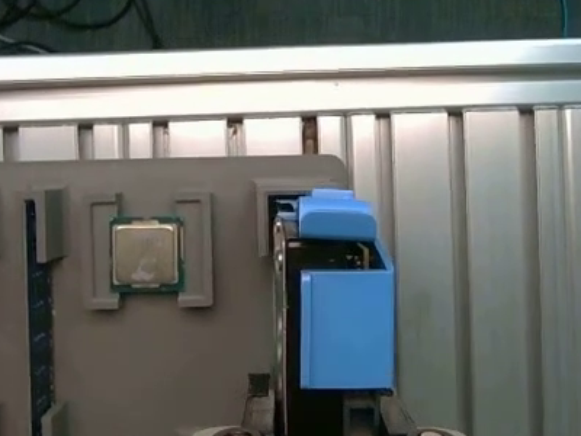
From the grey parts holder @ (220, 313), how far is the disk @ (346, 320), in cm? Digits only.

19.3

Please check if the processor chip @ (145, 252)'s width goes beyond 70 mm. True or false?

False

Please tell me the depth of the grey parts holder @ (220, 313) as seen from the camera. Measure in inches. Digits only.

11.7

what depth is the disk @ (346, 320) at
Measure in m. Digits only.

0.117

